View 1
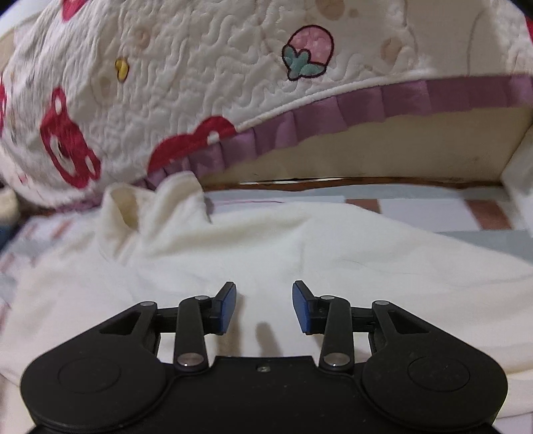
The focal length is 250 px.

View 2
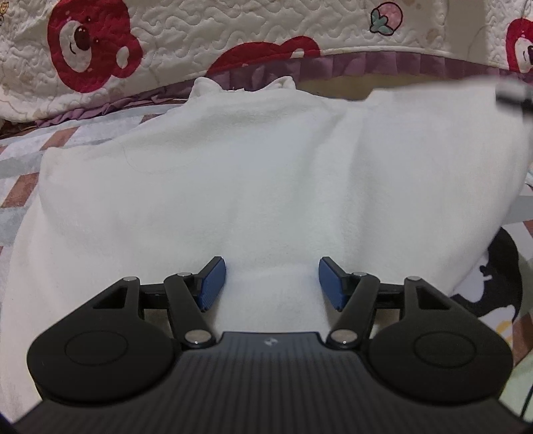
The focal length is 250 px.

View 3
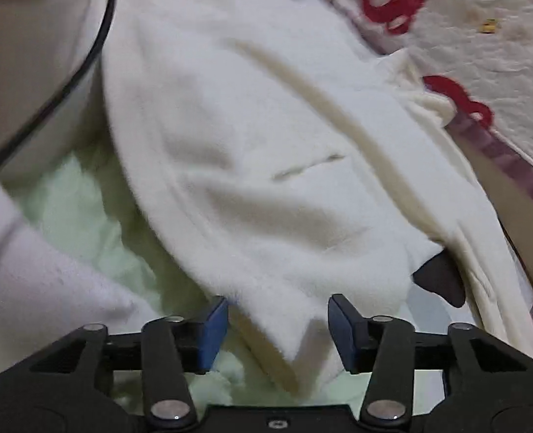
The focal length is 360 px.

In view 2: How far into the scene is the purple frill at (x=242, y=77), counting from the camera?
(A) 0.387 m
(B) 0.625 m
(A)
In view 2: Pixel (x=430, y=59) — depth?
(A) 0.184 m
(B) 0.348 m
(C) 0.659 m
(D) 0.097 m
(B)
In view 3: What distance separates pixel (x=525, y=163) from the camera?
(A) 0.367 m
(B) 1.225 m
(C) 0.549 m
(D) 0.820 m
(C)
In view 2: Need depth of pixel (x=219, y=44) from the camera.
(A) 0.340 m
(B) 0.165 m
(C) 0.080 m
(A)
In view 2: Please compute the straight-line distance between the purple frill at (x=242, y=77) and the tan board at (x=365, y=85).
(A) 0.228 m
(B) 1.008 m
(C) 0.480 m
(A)
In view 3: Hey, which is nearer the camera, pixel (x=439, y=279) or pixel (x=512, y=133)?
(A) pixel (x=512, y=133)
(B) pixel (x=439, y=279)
(B)
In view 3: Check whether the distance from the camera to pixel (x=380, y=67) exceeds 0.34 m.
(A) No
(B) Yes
(B)
